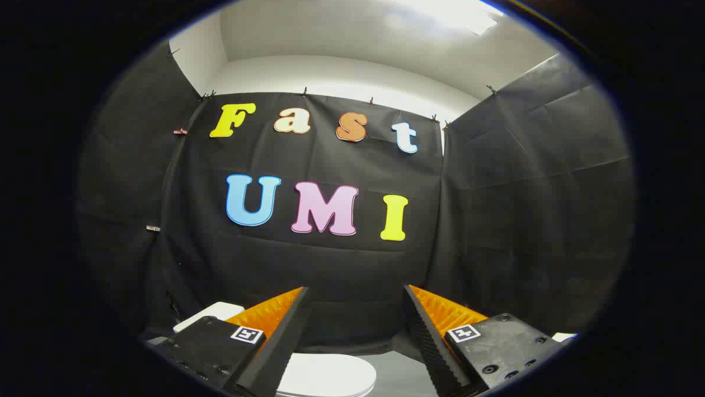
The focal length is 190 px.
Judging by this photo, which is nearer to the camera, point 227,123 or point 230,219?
point 230,219

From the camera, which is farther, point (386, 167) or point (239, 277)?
point (386, 167)

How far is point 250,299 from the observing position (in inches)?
33.32

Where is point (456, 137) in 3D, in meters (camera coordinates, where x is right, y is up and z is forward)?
(0.871, 0.600, 1.383)

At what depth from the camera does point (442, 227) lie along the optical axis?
1.193m

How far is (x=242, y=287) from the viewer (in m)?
0.854

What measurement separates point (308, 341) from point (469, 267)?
111.0 cm

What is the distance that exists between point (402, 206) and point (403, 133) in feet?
2.409

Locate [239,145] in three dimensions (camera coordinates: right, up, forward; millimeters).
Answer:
(-772, 422, 1107)

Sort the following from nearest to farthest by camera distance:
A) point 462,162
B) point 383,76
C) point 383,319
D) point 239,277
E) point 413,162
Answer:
1. point 239,277
2. point 383,319
3. point 462,162
4. point 413,162
5. point 383,76

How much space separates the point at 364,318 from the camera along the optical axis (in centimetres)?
98.2

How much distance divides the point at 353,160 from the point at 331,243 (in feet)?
2.069

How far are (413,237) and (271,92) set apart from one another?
184.1 centimetres

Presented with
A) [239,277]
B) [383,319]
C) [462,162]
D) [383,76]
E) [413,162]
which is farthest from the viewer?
[383,76]

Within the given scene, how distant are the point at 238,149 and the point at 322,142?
1.927 feet

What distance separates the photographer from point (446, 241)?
1.109 m

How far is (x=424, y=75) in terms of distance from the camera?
2111 mm

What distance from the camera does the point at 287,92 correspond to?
1.364 metres

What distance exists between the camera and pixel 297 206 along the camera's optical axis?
3.492 feet

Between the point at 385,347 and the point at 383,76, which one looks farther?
the point at 383,76

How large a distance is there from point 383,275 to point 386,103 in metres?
1.718

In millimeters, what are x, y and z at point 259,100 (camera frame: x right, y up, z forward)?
(-777, 947, 1272)

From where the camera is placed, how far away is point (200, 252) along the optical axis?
33.25 inches
